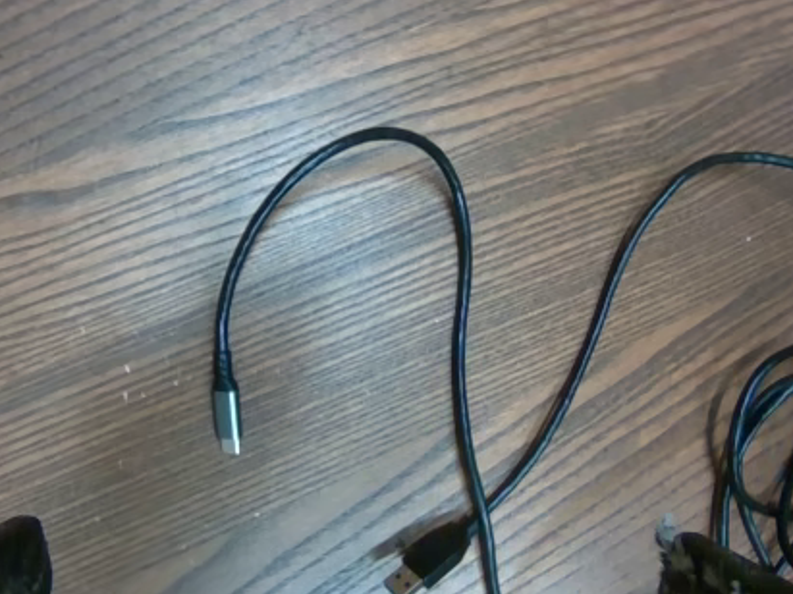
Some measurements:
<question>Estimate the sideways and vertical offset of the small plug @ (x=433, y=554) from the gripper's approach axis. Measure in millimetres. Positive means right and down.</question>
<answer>(+30, +134)</answer>
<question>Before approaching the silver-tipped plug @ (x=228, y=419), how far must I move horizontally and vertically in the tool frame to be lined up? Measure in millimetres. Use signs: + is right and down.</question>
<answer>(-55, +71)</answer>
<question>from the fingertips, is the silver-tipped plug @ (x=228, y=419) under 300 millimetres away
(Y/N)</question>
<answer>Y</answer>
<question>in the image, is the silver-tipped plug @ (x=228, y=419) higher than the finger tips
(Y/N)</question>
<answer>Y</answer>
